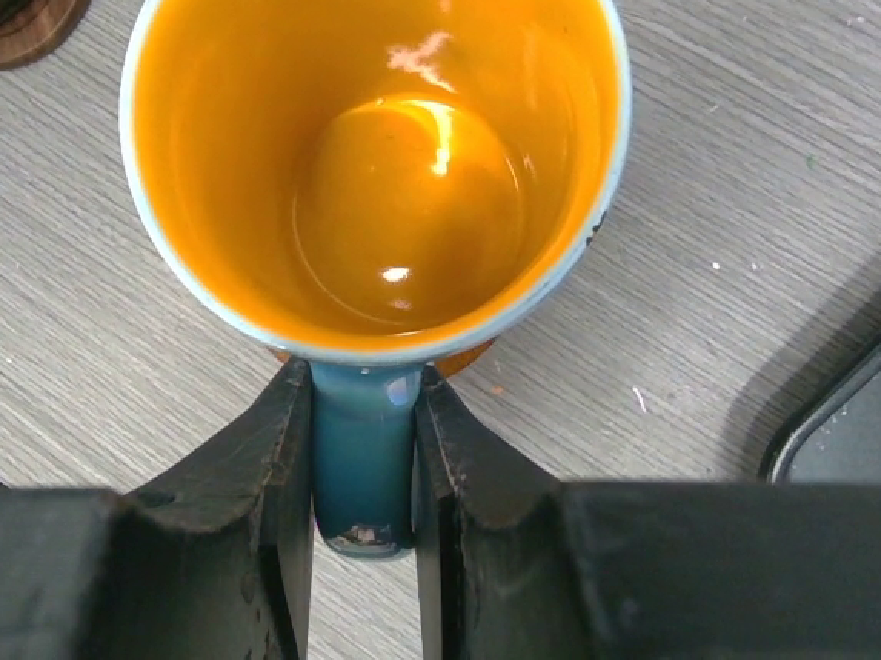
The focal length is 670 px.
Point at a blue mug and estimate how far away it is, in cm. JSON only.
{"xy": [375, 79], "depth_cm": 15.4}
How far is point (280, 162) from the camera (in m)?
0.153
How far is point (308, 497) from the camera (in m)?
0.121
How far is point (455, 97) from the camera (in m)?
0.154
